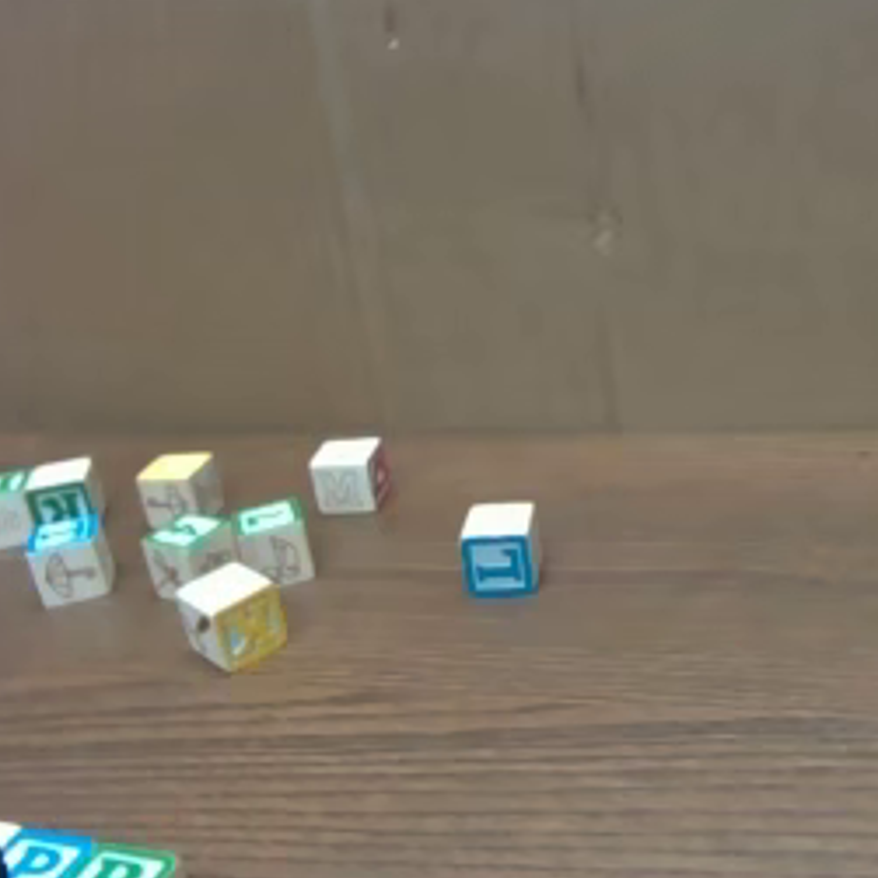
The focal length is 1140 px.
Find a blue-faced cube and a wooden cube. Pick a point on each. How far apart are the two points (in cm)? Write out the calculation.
Blue-faced cube: at (501, 557), depth: about 49.2 cm
Wooden cube: at (229, 599), depth: about 45.9 cm
Offset in the image plane: about 10.9 cm
Depth offset = 49.2 - 45.9 = 3.3 cm
Straight-line distance = sqrt(offset in the image plane^2 + depth offset^2) = sqrt(10.9^2 + 3.3^2) = 11.4 cm
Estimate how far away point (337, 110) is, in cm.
61.3
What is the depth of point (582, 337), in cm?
63.7
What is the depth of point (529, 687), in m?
0.438
